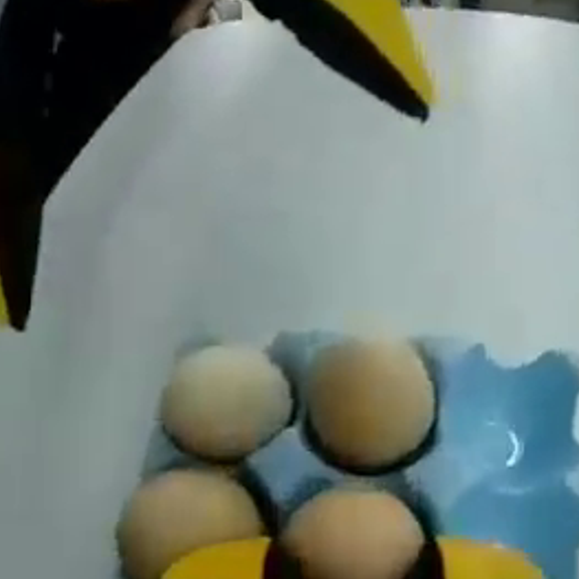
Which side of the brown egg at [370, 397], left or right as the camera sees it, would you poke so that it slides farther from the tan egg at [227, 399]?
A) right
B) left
B

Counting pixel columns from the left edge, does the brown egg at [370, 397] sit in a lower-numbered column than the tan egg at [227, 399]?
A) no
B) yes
A

